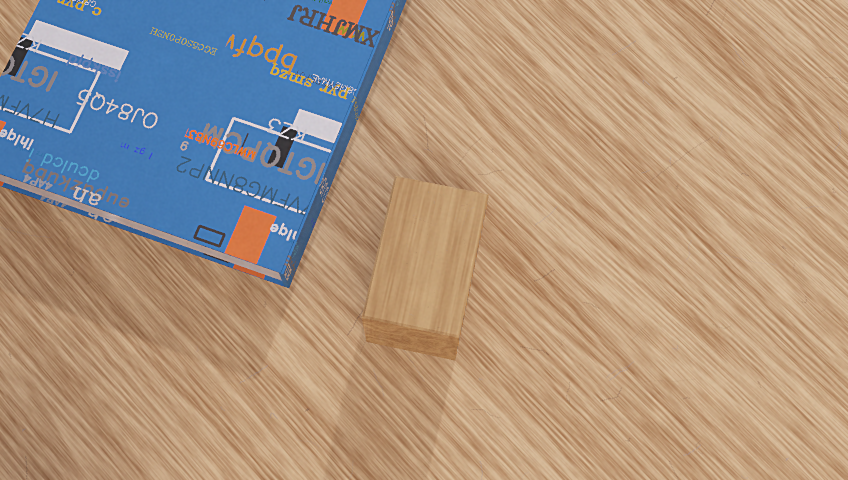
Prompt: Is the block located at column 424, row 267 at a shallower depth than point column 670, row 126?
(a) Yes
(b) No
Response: (a)

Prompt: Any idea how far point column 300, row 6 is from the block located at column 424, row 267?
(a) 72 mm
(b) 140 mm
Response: (b)

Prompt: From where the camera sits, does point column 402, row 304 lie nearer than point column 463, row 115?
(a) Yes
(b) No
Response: (a)

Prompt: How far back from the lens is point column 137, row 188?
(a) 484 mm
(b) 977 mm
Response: (a)

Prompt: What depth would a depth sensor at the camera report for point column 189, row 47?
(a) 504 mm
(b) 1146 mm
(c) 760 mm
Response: (a)

